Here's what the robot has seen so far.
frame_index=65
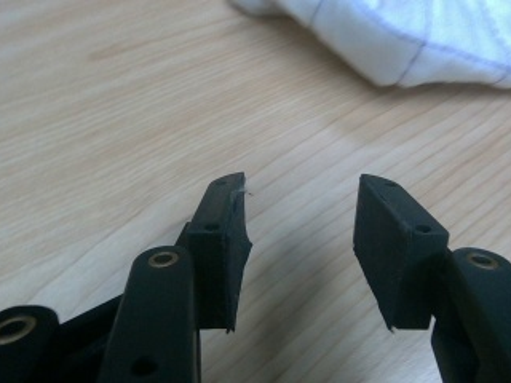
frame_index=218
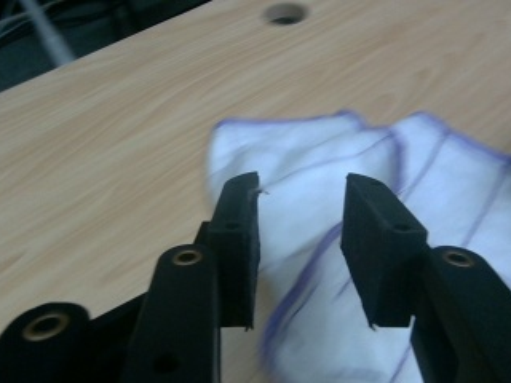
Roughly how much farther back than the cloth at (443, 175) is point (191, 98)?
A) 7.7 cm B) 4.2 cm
A

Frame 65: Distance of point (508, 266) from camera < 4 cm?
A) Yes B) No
B

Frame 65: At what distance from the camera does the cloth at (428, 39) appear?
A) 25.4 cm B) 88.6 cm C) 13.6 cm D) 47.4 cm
C

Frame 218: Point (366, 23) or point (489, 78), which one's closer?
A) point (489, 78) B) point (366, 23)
A

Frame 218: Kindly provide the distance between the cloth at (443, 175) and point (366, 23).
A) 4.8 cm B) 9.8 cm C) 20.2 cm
C

